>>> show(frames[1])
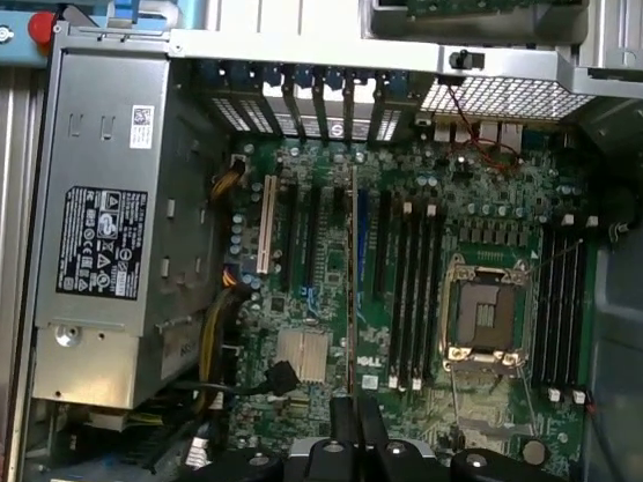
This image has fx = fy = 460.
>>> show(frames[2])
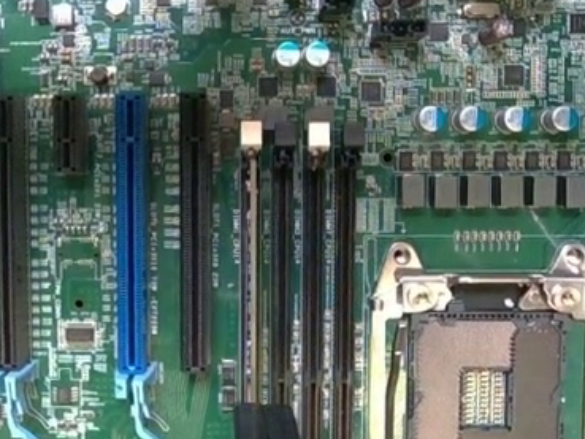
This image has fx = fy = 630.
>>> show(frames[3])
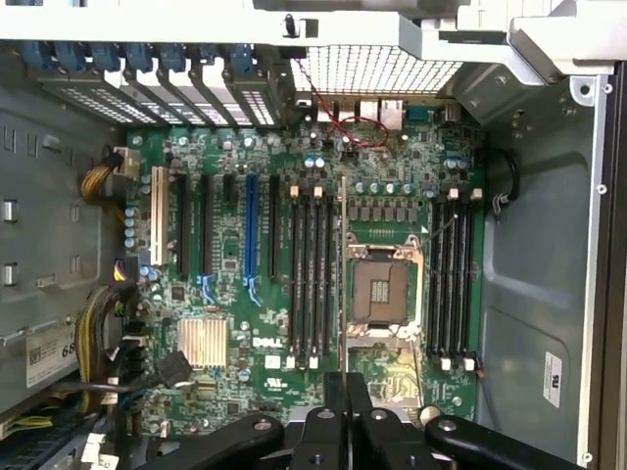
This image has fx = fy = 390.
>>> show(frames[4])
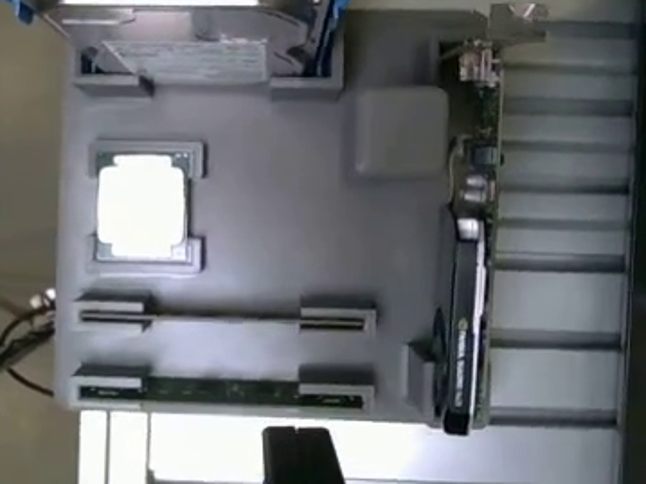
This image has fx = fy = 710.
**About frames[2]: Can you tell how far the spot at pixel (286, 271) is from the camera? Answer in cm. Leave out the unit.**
20.8

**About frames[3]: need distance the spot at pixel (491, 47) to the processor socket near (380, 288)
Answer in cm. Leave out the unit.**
20.7

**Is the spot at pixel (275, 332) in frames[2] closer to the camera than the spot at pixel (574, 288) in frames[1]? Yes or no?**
yes

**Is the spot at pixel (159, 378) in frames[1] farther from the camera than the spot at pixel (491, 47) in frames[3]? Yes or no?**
yes

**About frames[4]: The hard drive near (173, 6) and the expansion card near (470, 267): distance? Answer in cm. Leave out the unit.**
15.3

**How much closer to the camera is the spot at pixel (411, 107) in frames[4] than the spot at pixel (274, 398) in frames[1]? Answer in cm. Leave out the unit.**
18.4

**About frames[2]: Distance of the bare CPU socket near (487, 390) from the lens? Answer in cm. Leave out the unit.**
21.7

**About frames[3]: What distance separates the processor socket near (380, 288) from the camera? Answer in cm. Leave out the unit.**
34.6

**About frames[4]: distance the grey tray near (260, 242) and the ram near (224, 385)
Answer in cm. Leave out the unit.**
7.4

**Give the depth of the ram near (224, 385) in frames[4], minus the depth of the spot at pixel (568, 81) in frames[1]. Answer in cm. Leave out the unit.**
9.3

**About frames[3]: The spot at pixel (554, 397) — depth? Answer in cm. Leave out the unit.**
23.4

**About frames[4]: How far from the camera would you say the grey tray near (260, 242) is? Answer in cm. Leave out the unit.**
35.9

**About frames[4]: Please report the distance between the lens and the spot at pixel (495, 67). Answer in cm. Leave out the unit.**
27.6

